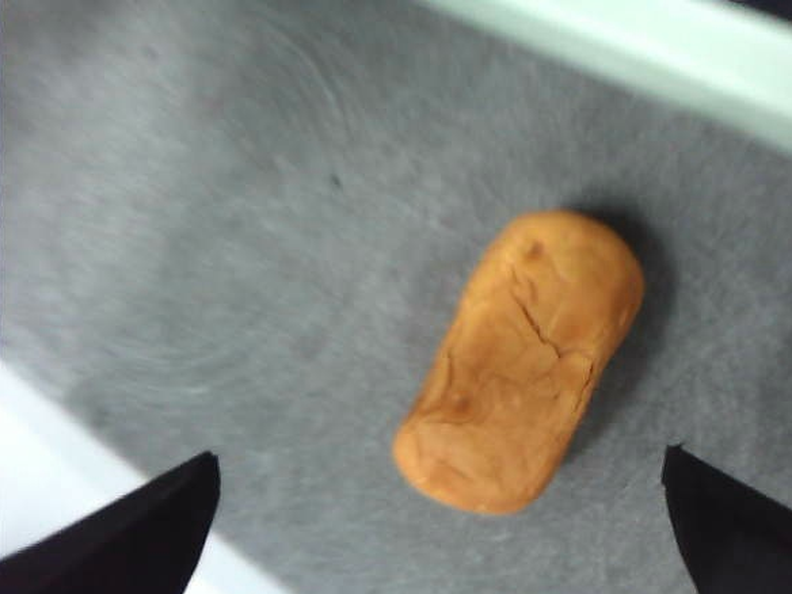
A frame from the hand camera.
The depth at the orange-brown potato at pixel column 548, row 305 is 16.1 cm.
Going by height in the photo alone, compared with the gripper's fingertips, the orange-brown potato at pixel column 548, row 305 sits higher.
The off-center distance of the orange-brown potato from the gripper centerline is 2.7 cm right.
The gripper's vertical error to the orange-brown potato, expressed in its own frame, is 1.8 cm up.
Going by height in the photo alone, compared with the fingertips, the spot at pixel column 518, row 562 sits lower.
